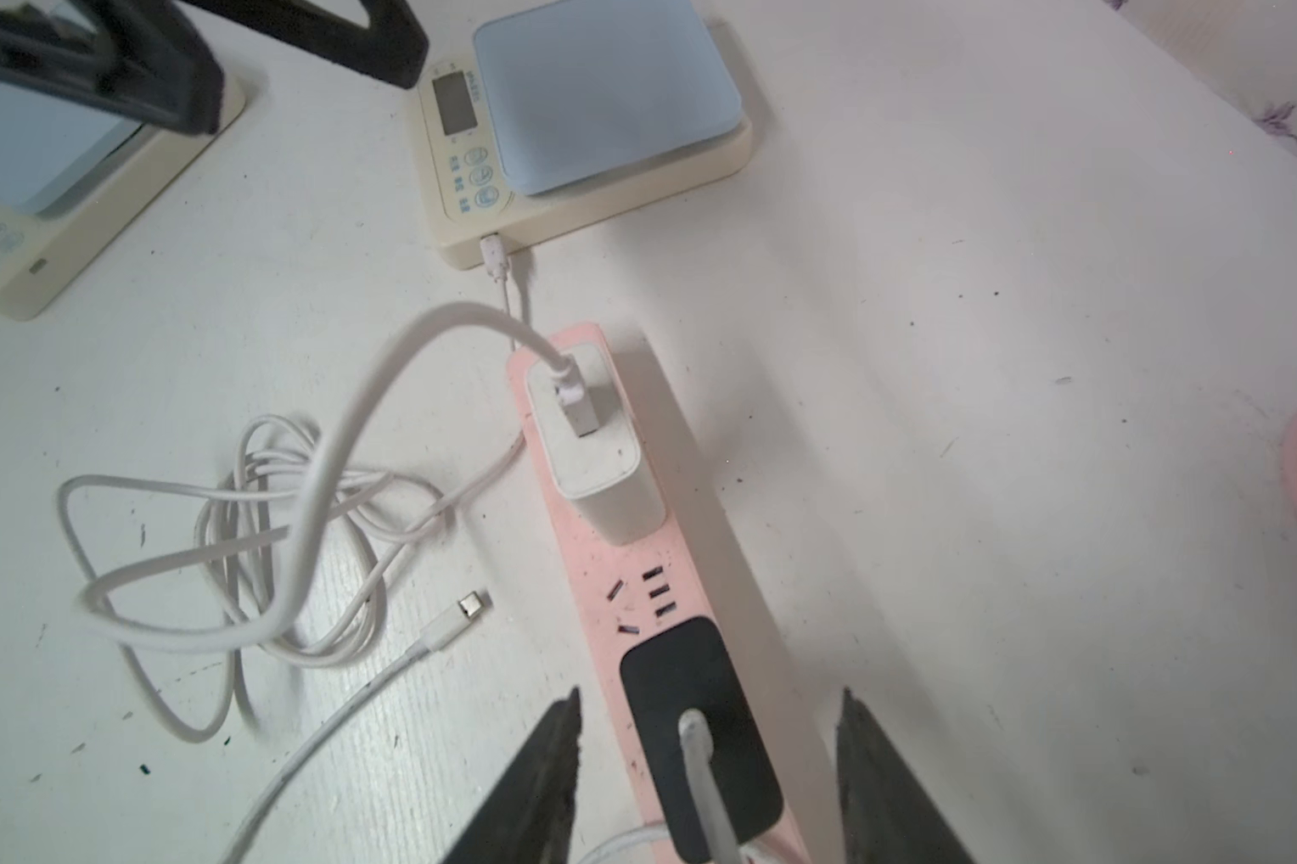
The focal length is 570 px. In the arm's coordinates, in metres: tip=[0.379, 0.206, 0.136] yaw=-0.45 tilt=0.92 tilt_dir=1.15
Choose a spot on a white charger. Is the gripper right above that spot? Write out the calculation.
White charger: pixel (593, 451)
Spot straight below the gripper: (710, 726)
Offset right in the picture: about -0.034 m
Offset up in the picture: about 0.065 m
Picture right, in the arm's axes = (cos(yaw), sin(yaw)) = (cos(-0.45), sin(-0.45)) = (0.900, -0.435)
Picture up, in the arm's axes = (-sin(yaw), cos(yaw)) = (0.435, 0.900)
Move = offset right * picture right + offset up * picture up = -0.034 * (0.900, -0.435) + 0.065 * (0.435, 0.900) = (-0.002, 0.073) m
Goal = tip + move = (0.379, 0.206) + (-0.002, 0.073) = (0.377, 0.279) m
Length of the move = sqrt((-0.002)^2 + 0.073^2) = 0.073 m
Lined up (within 0.02 m)? 0.073 >= 0.02, so no
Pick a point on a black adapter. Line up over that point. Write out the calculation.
Black adapter: pixel (655, 698)
Spot straight below the gripper: (710, 726)
Offset right in the picture: about -0.014 m
Offset up in the picture: about 0.006 m
Picture right, in the arm's axes = (cos(yaw), sin(yaw)) = (cos(-0.45), sin(-0.45)) = (0.900, -0.435)
Picture up, in the arm's axes = (-sin(yaw), cos(yaw)) = (0.435, 0.900)
Move = offset right * picture right + offset up * picture up = -0.014 * (0.900, -0.435) + 0.006 * (0.435, 0.900) = (-0.010, 0.011) m
Goal = tip + move = (0.379, 0.206) + (-0.010, 0.011) = (0.369, 0.217) m
Length of the move = sqrt((-0.010)^2 + 0.011^2) = 0.015 m
Already lined up (within 0.02 m)? 0.015 < 0.02, so yes
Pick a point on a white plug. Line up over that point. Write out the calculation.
White plug: pixel (495, 253)
Spot straight below the gripper: (710, 726)
Offset right in the picture: about -0.108 m
Offset up in the picture: about 0.192 m
Picture right, in the arm's axes = (cos(yaw), sin(yaw)) = (cos(-0.45), sin(-0.45)) = (0.900, -0.435)
Picture up, in the arm's axes = (-sin(yaw), cos(yaw)) = (0.435, 0.900)
Move = offset right * picture right + offset up * picture up = -0.108 * (0.900, -0.435) + 0.192 * (0.435, 0.900) = (-0.014, 0.220) m
Goal = tip + move = (0.379, 0.206) + (-0.014, 0.220) = (0.365, 0.426) m
Length of the move = sqrt((-0.014)^2 + 0.220^2) = 0.220 m
Already lined up (within 0.02 m)? 0.220 >= 0.02, so no
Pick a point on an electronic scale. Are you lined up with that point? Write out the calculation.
Electronic scale: pixel (603, 81)
Spot straight below the gripper: (710, 726)
Offset right in the picture: about -0.058 m
Offset up in the picture: about 0.282 m
Picture right, in the arm's axes = (cos(yaw), sin(yaw)) = (cos(-0.45), sin(-0.45)) = (0.900, -0.435)
Picture up, in the arm's axes = (-sin(yaw), cos(yaw)) = (0.435, 0.900)
Move = offset right * picture right + offset up * picture up = -0.058 * (0.900, -0.435) + 0.282 * (0.435, 0.900) = (0.070, 0.279) m
Goal = tip + move = (0.379, 0.206) + (0.070, 0.279) = (0.449, 0.485) m
Length of the move = sqrt(0.070^2 + 0.279^2) = 0.288 m
Lined up (within 0.02 m)? 0.288 >= 0.02, so no
